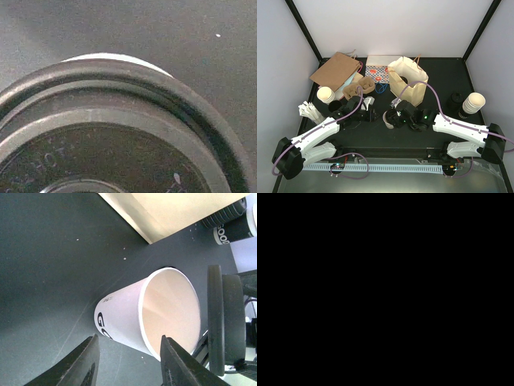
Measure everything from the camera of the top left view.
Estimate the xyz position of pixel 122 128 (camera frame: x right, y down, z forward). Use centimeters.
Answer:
(-0.2, 0.8, 8.9)

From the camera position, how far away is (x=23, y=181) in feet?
0.294

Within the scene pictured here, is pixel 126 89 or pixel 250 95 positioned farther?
pixel 250 95

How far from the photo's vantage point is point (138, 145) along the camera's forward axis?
0.091 meters

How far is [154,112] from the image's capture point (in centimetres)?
9.2

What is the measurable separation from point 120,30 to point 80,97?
18.2 centimetres

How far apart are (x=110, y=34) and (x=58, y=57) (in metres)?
0.041

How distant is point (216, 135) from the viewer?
10.3 centimetres

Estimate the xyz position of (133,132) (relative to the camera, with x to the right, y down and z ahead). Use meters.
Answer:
(0.001, 0.008, 0.089)

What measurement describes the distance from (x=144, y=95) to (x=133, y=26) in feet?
0.587

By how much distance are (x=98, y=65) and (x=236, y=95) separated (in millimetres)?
174

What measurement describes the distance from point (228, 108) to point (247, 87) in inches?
0.73

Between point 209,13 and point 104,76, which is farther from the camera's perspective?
point 209,13

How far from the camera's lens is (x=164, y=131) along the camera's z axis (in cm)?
8.9

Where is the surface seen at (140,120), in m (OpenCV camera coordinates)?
(0.003, 0.005, 0.088)

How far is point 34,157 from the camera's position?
0.089m

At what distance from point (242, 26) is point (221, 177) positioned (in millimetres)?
195

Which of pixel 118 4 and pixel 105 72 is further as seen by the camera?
pixel 118 4

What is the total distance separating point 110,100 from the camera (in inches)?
3.63

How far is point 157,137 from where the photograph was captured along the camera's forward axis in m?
0.089

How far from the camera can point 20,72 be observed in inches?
10.48
